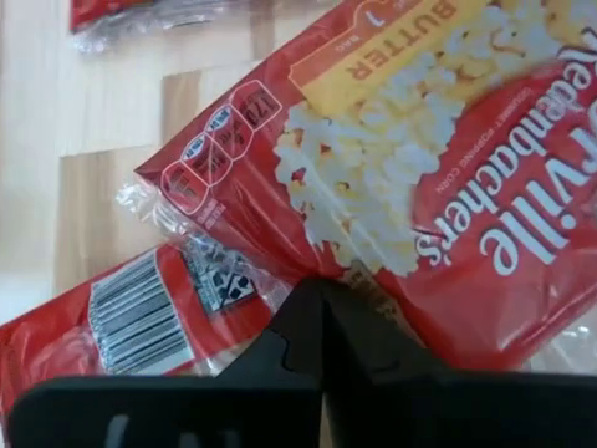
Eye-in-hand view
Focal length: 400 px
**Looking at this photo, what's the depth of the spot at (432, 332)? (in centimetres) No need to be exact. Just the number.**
9

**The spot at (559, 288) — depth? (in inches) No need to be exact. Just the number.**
4

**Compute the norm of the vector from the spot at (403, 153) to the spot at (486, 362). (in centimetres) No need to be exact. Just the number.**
5

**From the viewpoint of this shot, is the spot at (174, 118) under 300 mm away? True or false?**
true

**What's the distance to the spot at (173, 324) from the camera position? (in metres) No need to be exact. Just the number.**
0.12

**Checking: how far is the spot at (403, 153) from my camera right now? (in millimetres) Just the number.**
103

